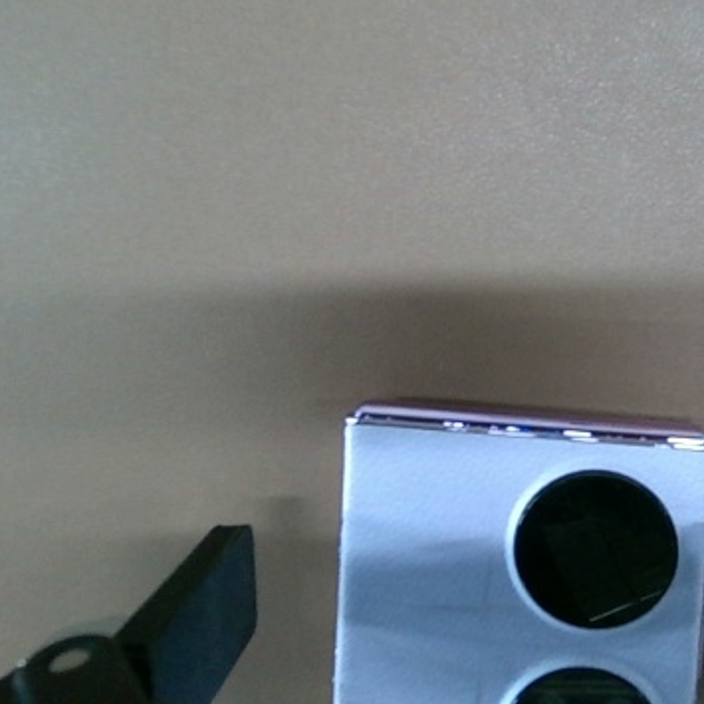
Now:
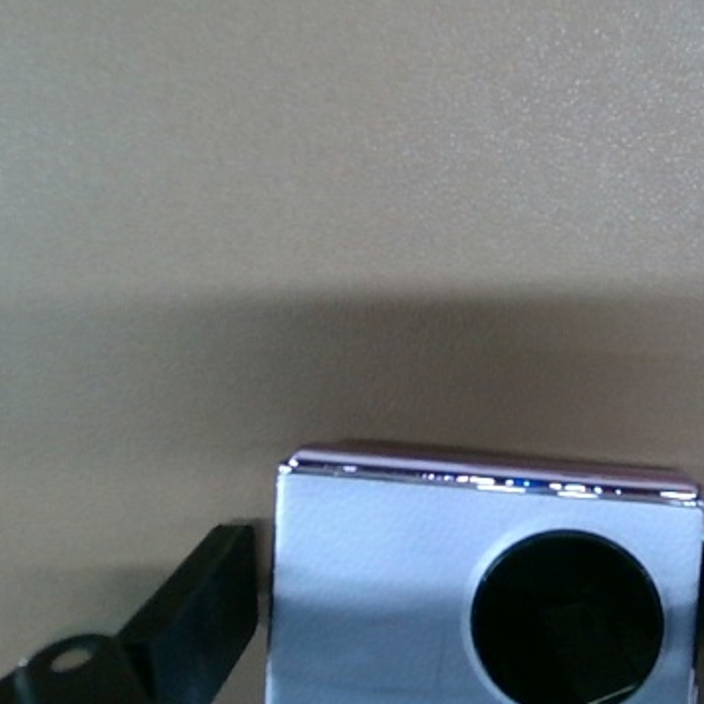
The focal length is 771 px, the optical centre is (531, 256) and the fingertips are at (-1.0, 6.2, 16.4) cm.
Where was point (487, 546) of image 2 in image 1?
[527, 484]
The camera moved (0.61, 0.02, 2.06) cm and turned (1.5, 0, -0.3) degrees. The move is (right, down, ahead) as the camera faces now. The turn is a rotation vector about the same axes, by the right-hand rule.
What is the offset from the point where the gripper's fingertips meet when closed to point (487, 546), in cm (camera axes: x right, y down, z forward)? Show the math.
In image 1: (527, 484)
Lens distortion: small
Corrected for the turn = (527, 484) rotated by (-1.5, 0, 0.3) degrees = (526, 506)
Parallax in y = 506 − 546 = -40 px
Pixels from centre = 506 − 256 = 250 px
Depth = (focal length × move down − pixels from centre × move ahead) ÷ parallax = (771 × 0.02 − 250 × 2.06) ÷ (-40) = (15.42 − 515) ÷ (-40) = -499.58 ÷ (-40) = 12.5 cm
Right of the camera = (x − centre x) × depth ÷ focal length = (487 − 531) × 12.5 ÷ 771 = -0.7 cm
Down from the camera = (y − centre y) × depth ÷ focal length = (546 − 256) × 12.5 ÷ 771 = 4.7 cm
Offset = (right, down, depth) − fingertips = (-0.7, 4.7, 12.5) − (-1.0, 6.2, 16.4) = (0.3, -1.5, -3.9) cm
Between the fingers? no
